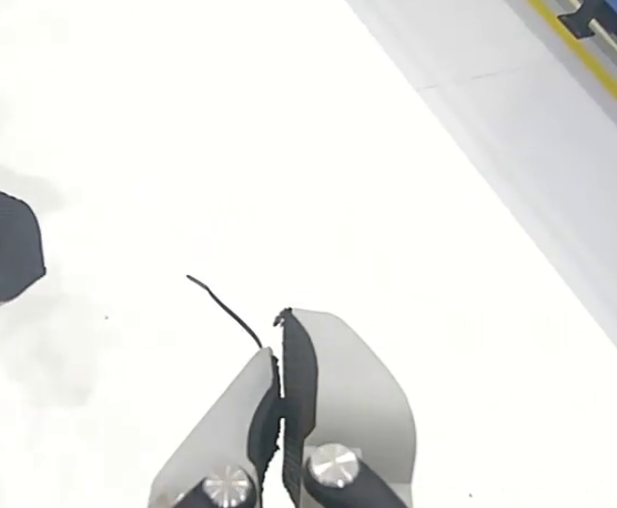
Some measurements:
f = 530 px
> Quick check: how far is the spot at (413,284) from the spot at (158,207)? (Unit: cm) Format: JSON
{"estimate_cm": 20.9}
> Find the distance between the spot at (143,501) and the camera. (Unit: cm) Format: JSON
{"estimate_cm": 26.0}
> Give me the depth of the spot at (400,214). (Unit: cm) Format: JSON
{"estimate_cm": 45.9}
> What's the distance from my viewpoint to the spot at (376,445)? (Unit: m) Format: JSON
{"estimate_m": 0.092}
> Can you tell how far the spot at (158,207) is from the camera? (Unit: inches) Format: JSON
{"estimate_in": 15.0}
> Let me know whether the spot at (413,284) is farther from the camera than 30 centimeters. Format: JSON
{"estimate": true}
